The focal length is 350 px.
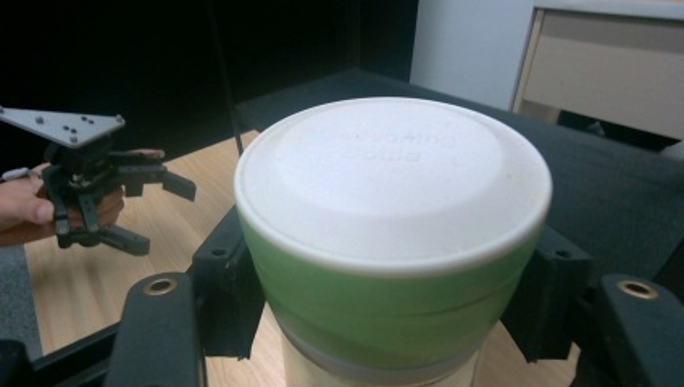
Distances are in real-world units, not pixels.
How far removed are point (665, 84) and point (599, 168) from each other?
1.131 metres

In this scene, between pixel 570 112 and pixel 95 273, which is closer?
pixel 95 273

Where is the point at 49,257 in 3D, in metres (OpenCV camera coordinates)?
(-0.356, 0.077, 0.424)

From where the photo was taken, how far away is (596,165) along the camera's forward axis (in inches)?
11.60

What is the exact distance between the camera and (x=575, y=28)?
116.8 centimetres

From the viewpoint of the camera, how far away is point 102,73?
0.971 metres

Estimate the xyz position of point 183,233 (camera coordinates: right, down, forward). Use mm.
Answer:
(-204, 50, 453)

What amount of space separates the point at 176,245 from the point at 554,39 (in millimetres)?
1393

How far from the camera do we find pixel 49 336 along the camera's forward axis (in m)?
0.337

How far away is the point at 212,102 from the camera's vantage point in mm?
1176

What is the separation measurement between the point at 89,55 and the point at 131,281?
2.789 ft

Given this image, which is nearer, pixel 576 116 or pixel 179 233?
pixel 179 233

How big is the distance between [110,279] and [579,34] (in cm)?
146.1

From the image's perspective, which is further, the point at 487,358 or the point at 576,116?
the point at 576,116

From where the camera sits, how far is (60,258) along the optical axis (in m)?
0.422

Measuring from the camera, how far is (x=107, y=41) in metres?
0.947

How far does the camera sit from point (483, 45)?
142.6 cm
